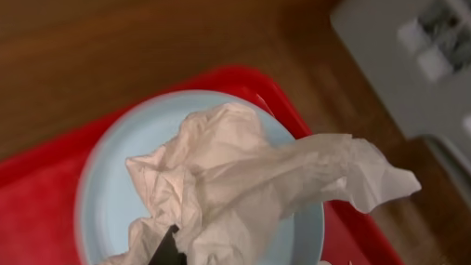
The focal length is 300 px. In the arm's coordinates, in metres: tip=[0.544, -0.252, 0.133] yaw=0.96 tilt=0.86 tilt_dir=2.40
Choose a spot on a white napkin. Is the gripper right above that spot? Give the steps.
White napkin: at (222, 183)
Spot straight below the gripper: (169, 241)
Gap right in the image ≈ 0.007 m
Gap up in the image ≈ 0.014 m
Image right, in the arm's axes = (cos(yaw), sin(yaw)) = (cos(0.96), sin(0.96)) = (0.574, 0.819)
Image up, in the arm's axes = (-sin(yaw), cos(yaw)) = (-0.819, 0.574)
Move = gap right × image right + gap up × image up = 0.007 × (0.574, 0.819) + 0.014 × (-0.819, 0.574) = (-0.007, 0.014) m
Goal = tip + move = (0.544, -0.252) + (-0.007, 0.014) = (0.537, -0.238) m
Length of the move = √((-0.007)² + 0.014²) = 0.016 m
Lined up (within 0.02 m)? 0.016 < 0.02, so yes
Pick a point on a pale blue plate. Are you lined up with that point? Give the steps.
Pale blue plate: at (111, 206)
Spot straight below the gripper: (169, 241)
Gap right in the image ≈ -0.042 m
Gap up in the image ≈ 0.020 m
Image right, in the arm's axes = (cos(yaw), sin(yaw)) = (cos(0.96), sin(0.96)) = (0.574, 0.819)
Image up, in the arm's axes = (-sin(yaw), cos(yaw)) = (-0.819, 0.574)
Move = gap right × image right + gap up × image up = -0.042 × (0.574, 0.819) + 0.020 × (-0.819, 0.574) = (-0.040, -0.023) m
Goal = tip + move = (0.544, -0.252) + (-0.040, -0.023) = (0.504, -0.275) m
Length of the move = √((-0.040)² + (-0.023)²) = 0.046 m
Lined up (within 0.02 m)? 0.046 ≥ 0.02, so no
